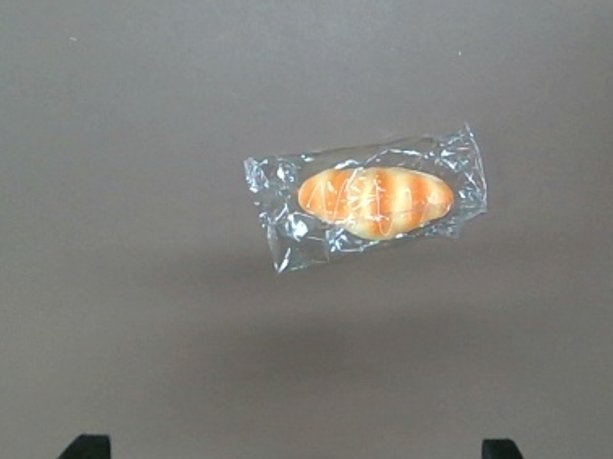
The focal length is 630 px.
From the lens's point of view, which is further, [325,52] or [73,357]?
[73,357]

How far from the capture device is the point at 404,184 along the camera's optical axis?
0.505 meters

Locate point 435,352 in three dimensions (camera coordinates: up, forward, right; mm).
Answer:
(-109, 557, 115)

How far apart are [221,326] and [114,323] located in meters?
0.094

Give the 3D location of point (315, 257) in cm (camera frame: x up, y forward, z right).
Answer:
(-2.3, 53.9, 0.8)

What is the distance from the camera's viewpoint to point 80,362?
0.569 m

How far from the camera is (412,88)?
51.6 cm

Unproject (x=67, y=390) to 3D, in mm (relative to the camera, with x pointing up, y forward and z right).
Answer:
(-143, 575, -213)

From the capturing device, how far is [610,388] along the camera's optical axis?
559 mm

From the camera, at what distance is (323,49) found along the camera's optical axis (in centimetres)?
51.3

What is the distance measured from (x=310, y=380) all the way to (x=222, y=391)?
0.079 metres

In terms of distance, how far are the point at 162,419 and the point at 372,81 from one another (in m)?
0.351

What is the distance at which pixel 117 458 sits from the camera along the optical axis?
1.921ft

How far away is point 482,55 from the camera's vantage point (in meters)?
0.511

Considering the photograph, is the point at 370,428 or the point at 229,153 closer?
the point at 229,153

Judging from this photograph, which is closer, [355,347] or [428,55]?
[428,55]

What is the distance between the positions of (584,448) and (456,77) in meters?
0.359

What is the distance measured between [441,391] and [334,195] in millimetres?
206

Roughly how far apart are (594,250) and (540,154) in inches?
3.85

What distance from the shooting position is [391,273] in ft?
1.783

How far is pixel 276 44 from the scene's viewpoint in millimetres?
513
